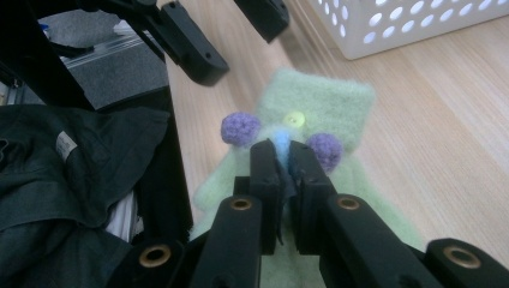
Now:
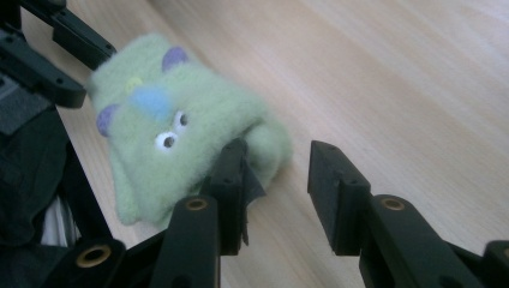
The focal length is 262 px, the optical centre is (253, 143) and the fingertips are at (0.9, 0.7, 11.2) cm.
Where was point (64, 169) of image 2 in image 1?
[147, 168]
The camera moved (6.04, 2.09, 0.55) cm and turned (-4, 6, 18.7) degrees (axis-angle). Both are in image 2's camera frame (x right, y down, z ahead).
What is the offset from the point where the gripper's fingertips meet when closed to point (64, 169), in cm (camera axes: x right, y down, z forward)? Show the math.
In image 1: (147, 168)
Lens distortion: small
Corrected for the turn = (147, 168) rotated by (4, -6, -18.7) degrees = (127, 189)
Parallax in x = 127 - 64 = 63 px
Pixels from centre = 127 - 253 = -126 px
Depth = (focal length · move right - pixels from centre · move ahead) / parallax = (262 · 6.04 - (-126) · 0.55) / 63 = (1582.48 - (-69.3)) / 63 = 1651.78 / 63 = 26.2 cm
Right of the camera ≈ -19.2 cm
Down from the camera ≈ 2.6 cm
From the fingertips = (right, down, depth) - fingertips = (-19.2, 2.6, 26.2) - (0.9, 0.7, 11.2) = (-20.1, 1.9, 15.0) cm
Between the fingers? no
